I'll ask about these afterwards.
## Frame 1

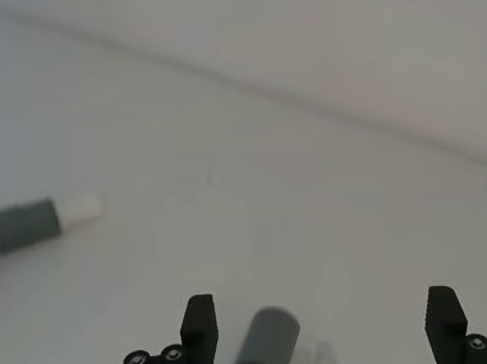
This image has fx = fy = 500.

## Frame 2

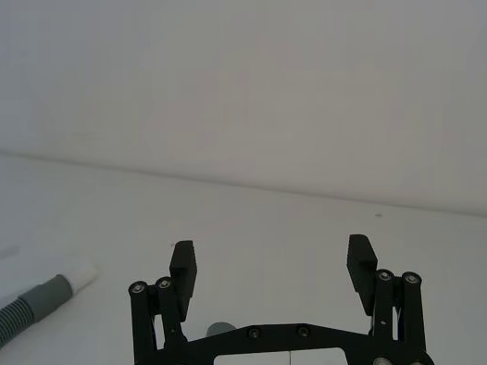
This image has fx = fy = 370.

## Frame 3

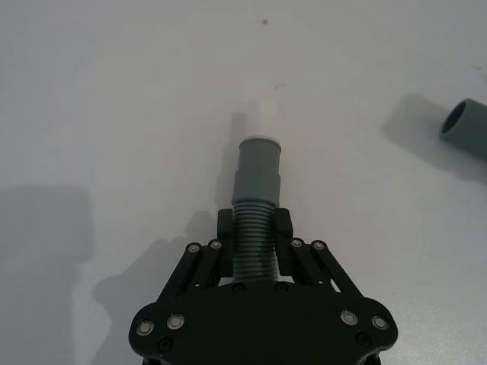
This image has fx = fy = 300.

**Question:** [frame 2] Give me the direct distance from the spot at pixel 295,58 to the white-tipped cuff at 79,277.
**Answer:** Roughly 36.0 centimeters.

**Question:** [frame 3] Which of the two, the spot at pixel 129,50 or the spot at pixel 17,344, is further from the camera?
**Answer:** The spot at pixel 129,50 is deeper.

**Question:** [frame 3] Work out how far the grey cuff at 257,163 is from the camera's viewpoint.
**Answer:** 17.8 centimeters or so.

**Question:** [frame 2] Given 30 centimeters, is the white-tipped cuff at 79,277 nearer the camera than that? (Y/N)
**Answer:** N.

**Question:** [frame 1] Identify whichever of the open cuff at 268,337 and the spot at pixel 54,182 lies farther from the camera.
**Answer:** I think the spot at pixel 54,182.

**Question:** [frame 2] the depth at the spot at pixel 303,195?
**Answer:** About 51.1 centimeters.

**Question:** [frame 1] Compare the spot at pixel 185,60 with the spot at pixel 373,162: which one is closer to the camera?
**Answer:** The closer one is the spot at pixel 373,162.

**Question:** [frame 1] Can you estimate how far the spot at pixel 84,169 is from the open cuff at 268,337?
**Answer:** It's about 21.2 centimeters.

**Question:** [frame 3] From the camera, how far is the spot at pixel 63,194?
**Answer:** Its depth is about 18.5 centimeters.

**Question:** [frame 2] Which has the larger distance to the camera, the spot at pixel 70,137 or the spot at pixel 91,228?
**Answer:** It would be the spot at pixel 70,137.

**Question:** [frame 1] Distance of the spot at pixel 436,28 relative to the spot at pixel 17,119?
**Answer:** roughly 37.1 centimeters

